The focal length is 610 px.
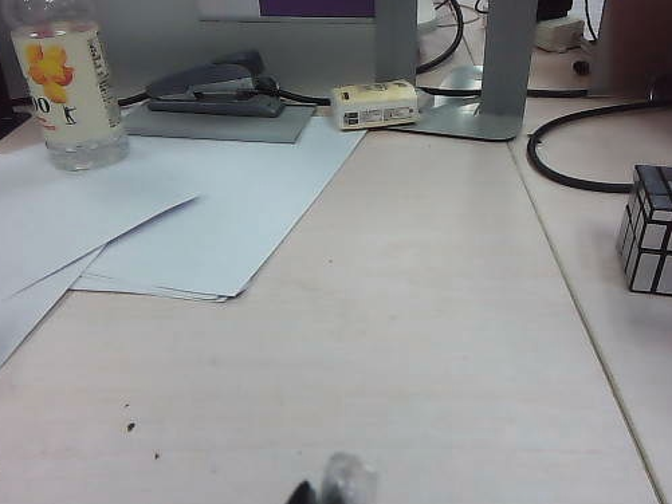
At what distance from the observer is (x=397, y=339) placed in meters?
0.329

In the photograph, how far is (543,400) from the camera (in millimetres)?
288

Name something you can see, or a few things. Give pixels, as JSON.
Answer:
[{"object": "black cable", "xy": [582, 185]}]

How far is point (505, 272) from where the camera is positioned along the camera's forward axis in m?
0.376

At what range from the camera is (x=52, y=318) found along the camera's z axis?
1.177 feet

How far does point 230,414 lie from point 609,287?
232 millimetres

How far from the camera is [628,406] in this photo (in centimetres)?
28.1

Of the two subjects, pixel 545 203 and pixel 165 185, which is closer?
pixel 545 203

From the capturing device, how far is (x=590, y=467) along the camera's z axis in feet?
0.835

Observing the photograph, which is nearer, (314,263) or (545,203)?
(314,263)

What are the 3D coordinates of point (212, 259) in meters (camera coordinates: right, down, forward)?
(-0.080, 0.005, 0.403)

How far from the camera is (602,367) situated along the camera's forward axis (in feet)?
0.994

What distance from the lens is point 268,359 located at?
321mm

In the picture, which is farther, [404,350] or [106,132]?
[106,132]

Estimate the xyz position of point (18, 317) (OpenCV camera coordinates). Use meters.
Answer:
(-0.180, 0.037, 0.361)

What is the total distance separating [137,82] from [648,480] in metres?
0.607

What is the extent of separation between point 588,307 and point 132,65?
52.8 cm

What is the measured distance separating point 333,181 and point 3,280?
0.238 meters
